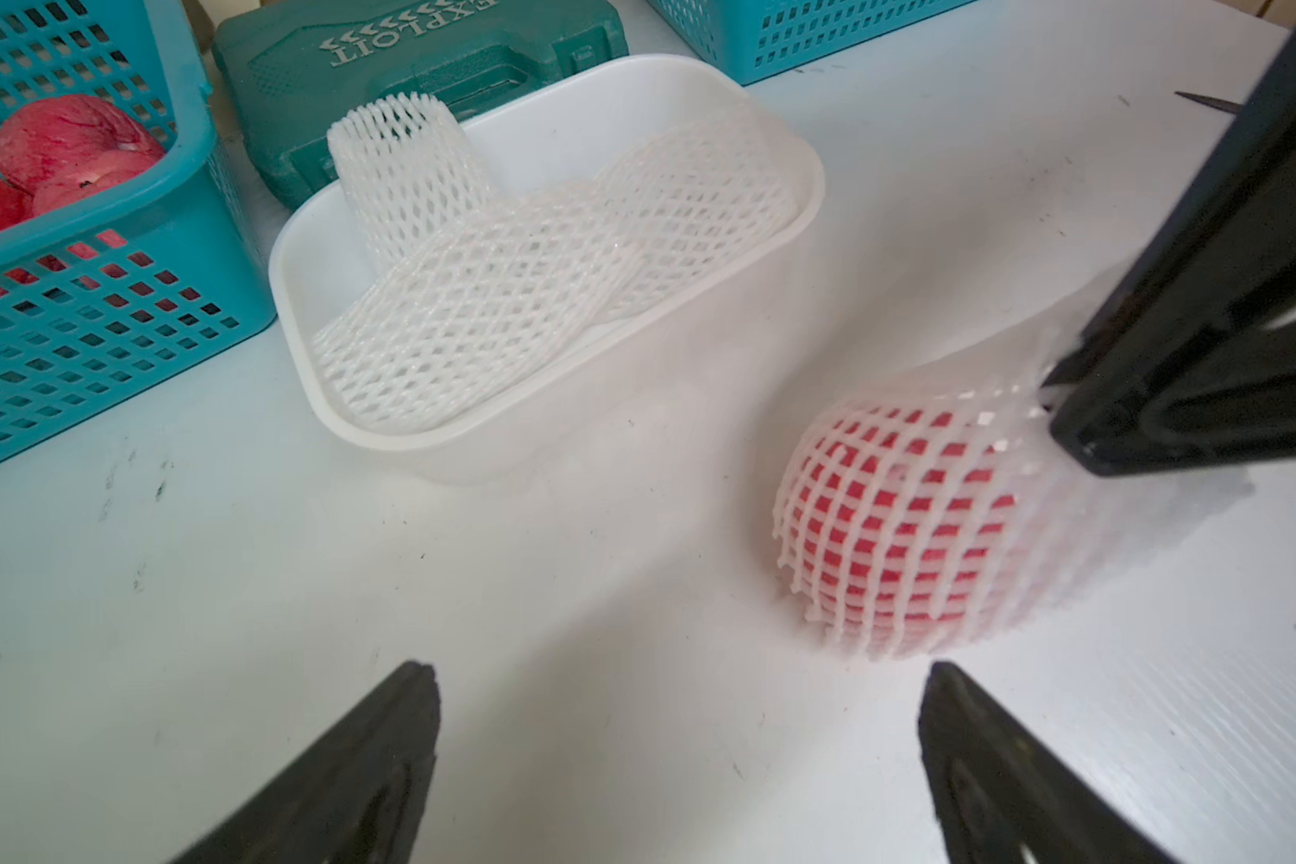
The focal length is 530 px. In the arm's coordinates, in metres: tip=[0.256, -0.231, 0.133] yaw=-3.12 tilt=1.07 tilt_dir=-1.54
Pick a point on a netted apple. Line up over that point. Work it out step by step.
Netted apple: pixel (899, 524)
Spot straight below the gripper: (687, 730)
Gap right in the picture ≈ 0.063 m
Gap up in the picture ≈ 0.045 m
Picture right, in the arm's axes = (cos(yaw), sin(yaw)) = (cos(-3.12), sin(-3.12)) = (-1.000, -0.022)
Picture up, in the arm's axes = (-sin(yaw), cos(yaw)) = (0.022, -1.000)
Move = gap right × picture right + gap up × picture up = 0.063 × (-1.000, -0.022) + 0.045 × (0.022, -1.000) = (-0.062, -0.046) m
Goal = tip + move = (0.256, -0.231) + (-0.062, -0.046) = (0.194, -0.277) m
Distance to move = √((-0.062)² + (-0.046)²) = 0.077 m
Lined up before moving (within 0.02 m)? 0.077 ≥ 0.02, so no
